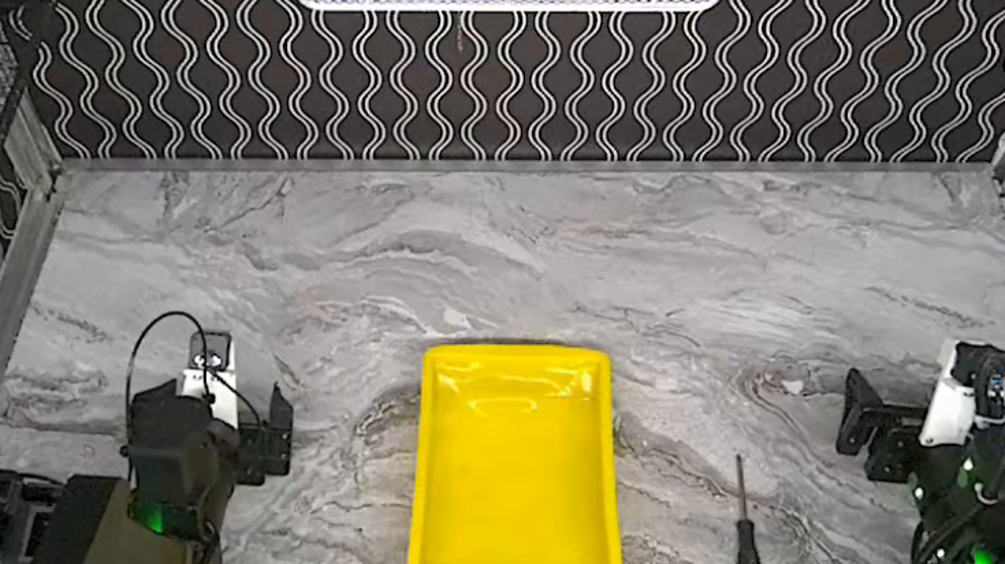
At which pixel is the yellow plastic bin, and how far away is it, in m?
(512, 508), 0.945 m
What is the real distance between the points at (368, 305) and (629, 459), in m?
0.323
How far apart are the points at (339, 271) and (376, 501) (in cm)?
29.3
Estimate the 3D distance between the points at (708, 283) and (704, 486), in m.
0.252
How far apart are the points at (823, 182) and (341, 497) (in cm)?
67.9
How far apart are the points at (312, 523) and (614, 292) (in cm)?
40.7
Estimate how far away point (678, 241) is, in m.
1.164
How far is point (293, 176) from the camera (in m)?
1.218
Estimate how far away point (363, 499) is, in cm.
96.2
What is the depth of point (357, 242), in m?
1.155
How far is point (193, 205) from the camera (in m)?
1.194
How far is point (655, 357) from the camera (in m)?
1.062
